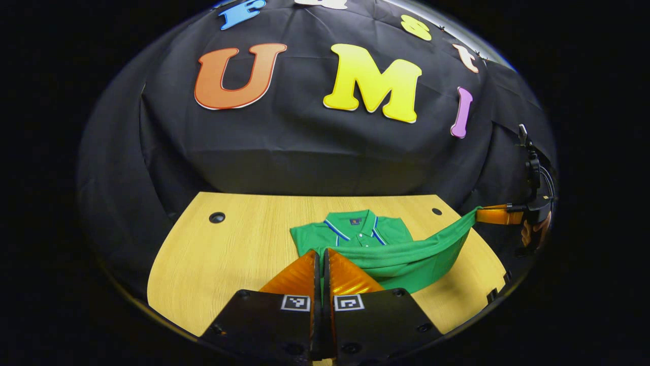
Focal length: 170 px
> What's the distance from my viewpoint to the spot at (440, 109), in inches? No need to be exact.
17 inches, roughly.
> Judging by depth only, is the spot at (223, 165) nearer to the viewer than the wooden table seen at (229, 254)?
No
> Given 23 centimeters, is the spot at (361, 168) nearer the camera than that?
No
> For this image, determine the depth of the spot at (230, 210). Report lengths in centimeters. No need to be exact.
Looks like 43 centimeters.
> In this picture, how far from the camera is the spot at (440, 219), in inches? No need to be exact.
About 19 inches.
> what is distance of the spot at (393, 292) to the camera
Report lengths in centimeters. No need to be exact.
6 centimeters or so.
